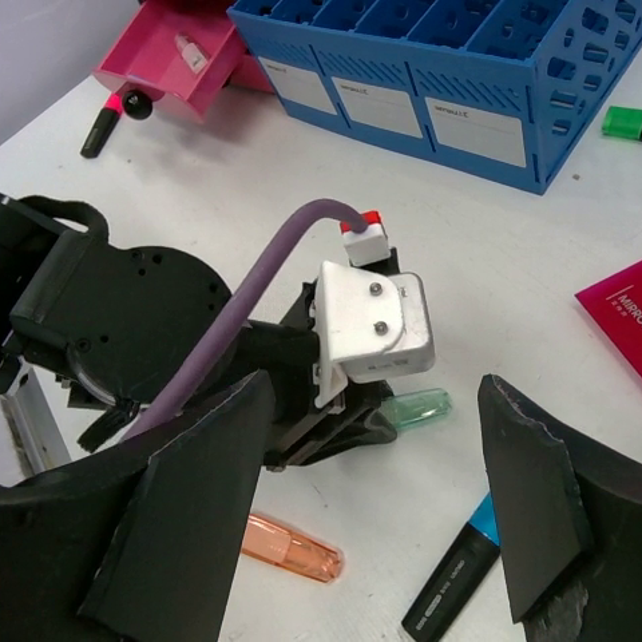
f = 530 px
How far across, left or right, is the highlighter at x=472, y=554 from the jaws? 5.2 cm right
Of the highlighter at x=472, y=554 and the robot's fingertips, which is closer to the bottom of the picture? the highlighter at x=472, y=554
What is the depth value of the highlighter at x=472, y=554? 31.7 cm
